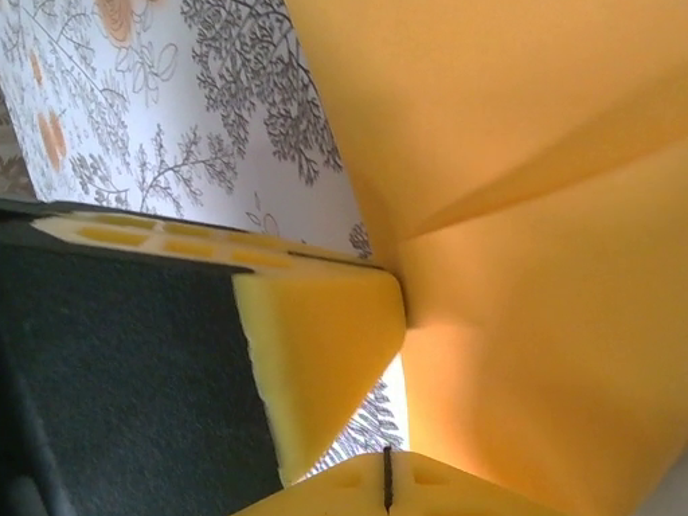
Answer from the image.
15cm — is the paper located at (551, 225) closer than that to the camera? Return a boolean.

true

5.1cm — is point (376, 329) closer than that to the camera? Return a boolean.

false

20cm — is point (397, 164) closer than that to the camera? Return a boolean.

true

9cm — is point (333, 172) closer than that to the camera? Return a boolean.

false

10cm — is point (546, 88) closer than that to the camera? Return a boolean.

true

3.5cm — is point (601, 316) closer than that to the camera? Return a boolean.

false

